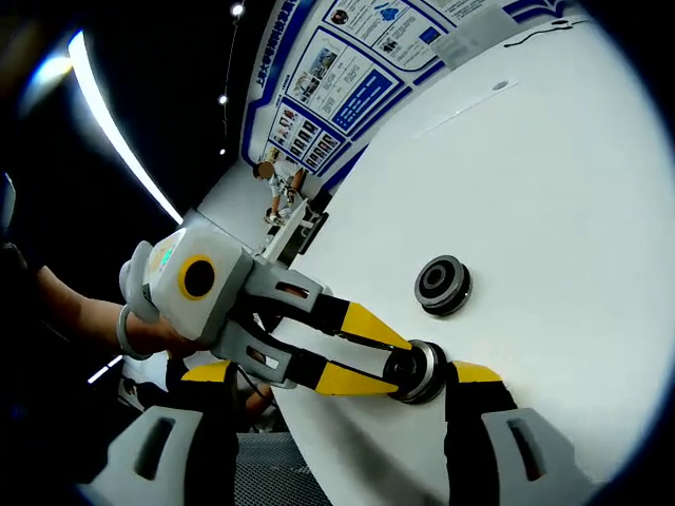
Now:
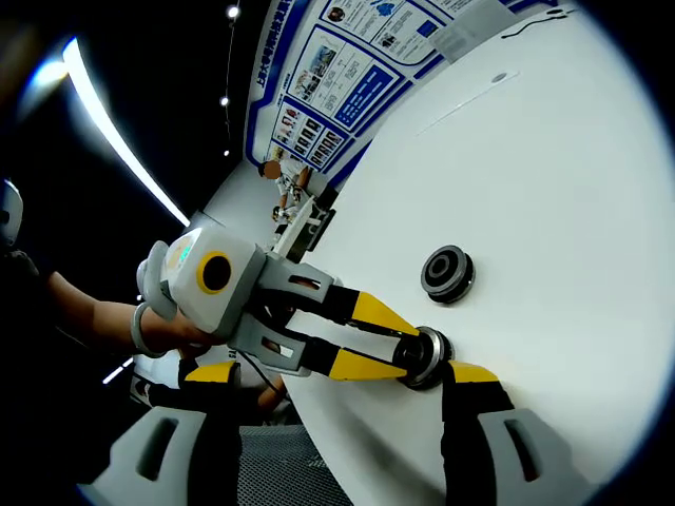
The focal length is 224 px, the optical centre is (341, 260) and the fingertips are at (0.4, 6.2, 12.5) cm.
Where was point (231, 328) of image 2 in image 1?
[215, 335]
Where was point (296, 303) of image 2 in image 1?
[284, 311]
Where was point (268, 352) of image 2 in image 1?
[253, 362]
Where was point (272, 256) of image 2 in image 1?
[259, 261]
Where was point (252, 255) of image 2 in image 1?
[238, 260]
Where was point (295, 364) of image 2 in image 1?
[281, 376]
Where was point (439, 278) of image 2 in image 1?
[434, 290]
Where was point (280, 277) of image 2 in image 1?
[266, 284]
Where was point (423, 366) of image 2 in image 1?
[416, 381]
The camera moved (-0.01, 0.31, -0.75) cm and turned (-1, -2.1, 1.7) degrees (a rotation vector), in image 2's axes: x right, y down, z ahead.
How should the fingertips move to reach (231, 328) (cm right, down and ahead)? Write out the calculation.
Match in image 1: (215, 335)
Lens distortion: too large to triangulate
Estimated depth: about 14.5 cm
Right of the camera: about -8.1 cm
Down from the camera: about 5.0 cm
From the fingertips = (right, down, depth) - fingertips = (-8.1, 5.0, 14.5) - (0.4, 6.2, 12.5) = (-8.5, -1.2, 2.0) cm
Between the fingers? no
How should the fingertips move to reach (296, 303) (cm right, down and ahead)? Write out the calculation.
Match in image 1: (284, 311)
Lens distortion: small
Corrected for the turn = (284, 311) rotated by (1, 2.1, -1.7) degrees = (294, 308)
Disparity in y = 308 - 303 = 5 px, too small to triangulate
Estimated depth: about 16.0 cm
Right of the camera = (x - centre x) * depth / focal length = (296 - 341) * 16.0 / 224 = -3.2 cm
Down from the camera = (y - centre y) * depth / focal length = (303 - 260) * 16.0 / 224 = 3.1 cm
From the fingertips = (right, down, depth) - fingertips = (-3.2, 3.1, 16.0) - (0.4, 6.2, 12.5) = (-3.6, -3.1, 3.5) cm
Between the fingers? no
